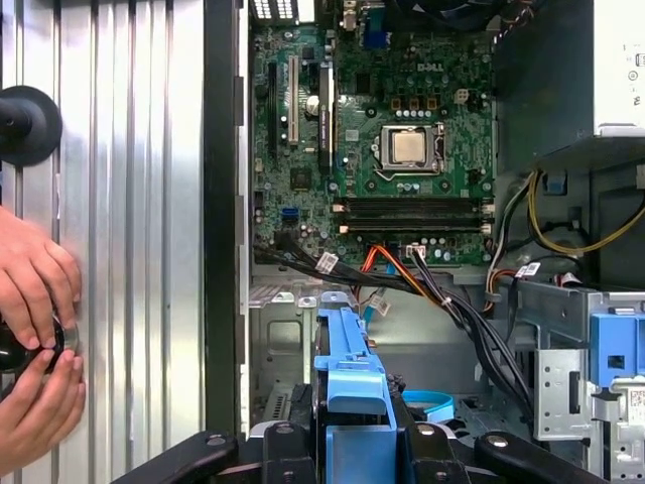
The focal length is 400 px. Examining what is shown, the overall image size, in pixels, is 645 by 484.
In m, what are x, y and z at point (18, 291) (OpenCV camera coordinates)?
(-0.281, 0.042, 0.364)

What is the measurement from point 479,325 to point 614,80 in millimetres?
201

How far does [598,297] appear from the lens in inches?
10.31

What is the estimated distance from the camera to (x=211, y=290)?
0.812ft

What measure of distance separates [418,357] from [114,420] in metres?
0.334

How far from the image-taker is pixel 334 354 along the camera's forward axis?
15.8cm

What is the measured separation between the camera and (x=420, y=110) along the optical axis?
403 mm

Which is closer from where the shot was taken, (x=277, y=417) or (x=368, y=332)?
(x=277, y=417)

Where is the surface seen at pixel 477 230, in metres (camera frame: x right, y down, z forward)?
(0.155, -0.016, 0.398)

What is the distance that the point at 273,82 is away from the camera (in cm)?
40.0

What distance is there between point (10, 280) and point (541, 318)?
18.28 inches

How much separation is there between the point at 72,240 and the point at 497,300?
1.440 ft

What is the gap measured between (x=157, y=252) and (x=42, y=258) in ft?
0.353

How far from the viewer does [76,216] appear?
0.422m

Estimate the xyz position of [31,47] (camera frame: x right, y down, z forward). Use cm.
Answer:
(-31.1, -21.2, 42.2)

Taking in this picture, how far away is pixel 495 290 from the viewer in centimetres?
38.4

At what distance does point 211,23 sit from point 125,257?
0.887 feet

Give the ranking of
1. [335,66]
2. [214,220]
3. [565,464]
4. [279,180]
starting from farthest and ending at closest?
[279,180]
[335,66]
[214,220]
[565,464]

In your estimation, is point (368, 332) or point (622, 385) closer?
point (622, 385)

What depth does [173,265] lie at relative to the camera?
42.3cm

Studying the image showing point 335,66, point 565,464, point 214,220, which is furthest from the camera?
point 335,66

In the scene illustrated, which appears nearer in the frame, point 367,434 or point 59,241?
point 367,434

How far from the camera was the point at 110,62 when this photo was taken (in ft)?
1.385
